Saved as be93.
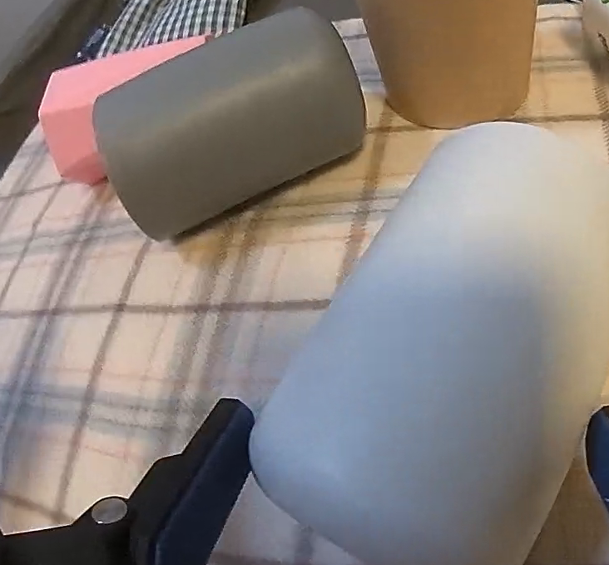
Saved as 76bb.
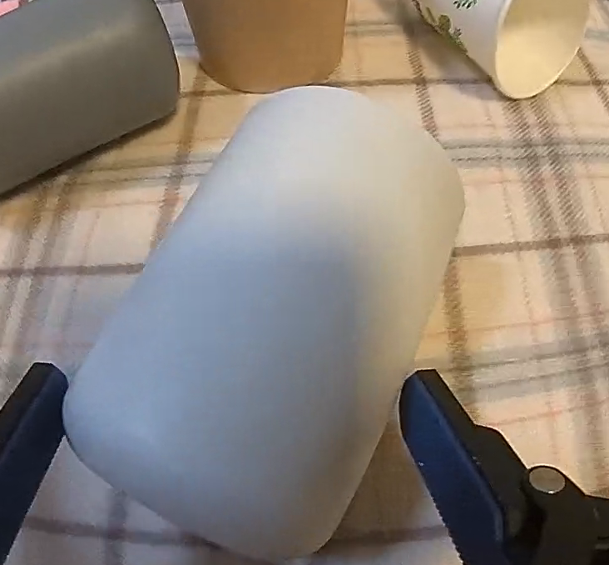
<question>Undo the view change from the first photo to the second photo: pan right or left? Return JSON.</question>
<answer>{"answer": "left"}</answer>
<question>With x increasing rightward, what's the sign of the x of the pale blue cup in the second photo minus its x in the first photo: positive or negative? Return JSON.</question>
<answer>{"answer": "negative"}</answer>
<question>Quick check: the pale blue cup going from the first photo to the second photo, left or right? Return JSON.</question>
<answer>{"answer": "left"}</answer>
